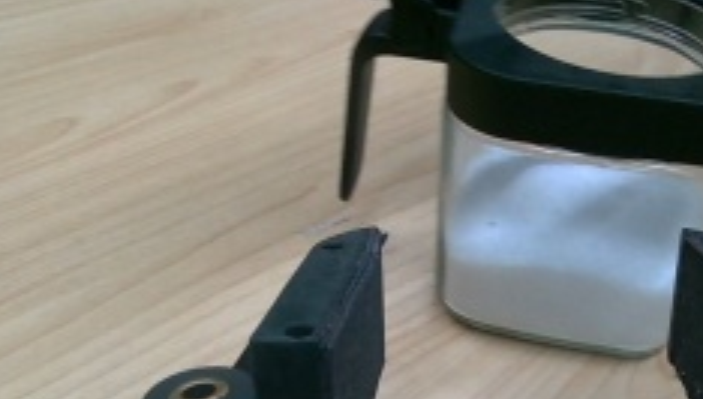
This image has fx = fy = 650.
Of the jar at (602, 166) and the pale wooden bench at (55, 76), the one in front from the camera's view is the jar.
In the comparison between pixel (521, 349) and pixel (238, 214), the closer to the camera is pixel (521, 349).
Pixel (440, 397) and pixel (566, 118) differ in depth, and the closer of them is pixel (566, 118).
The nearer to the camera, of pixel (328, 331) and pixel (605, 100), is pixel (328, 331).
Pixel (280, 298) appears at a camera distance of 83 mm.
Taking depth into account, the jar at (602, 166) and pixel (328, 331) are 84 mm apart.
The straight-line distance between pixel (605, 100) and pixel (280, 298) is 78 mm.
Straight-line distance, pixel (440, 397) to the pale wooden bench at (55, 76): 226 mm.
